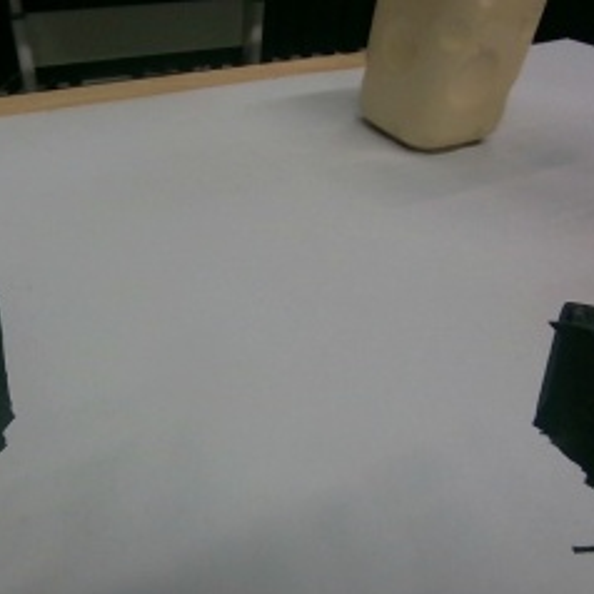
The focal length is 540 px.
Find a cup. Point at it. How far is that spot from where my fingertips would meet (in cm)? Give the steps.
Where the fingertips would meet: pixel (268, 336), depth ≈ 11.4 cm
Cup: pixel (443, 68), depth ≈ 33.5 cm
Forward = object depth − fingertip depth = 33.5 − 11.4 = 22.1 cm
Right of the fingertips ≈ 12.8 cm
Down from the fingertips ≈ -15.2 cm
Distance = √(forward² + right² + down²) = √(22.1² + 12.8² + (-15.2)²) = 29.7 cm
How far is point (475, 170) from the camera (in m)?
0.359
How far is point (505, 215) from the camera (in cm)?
31.6
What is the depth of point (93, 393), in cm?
20.5
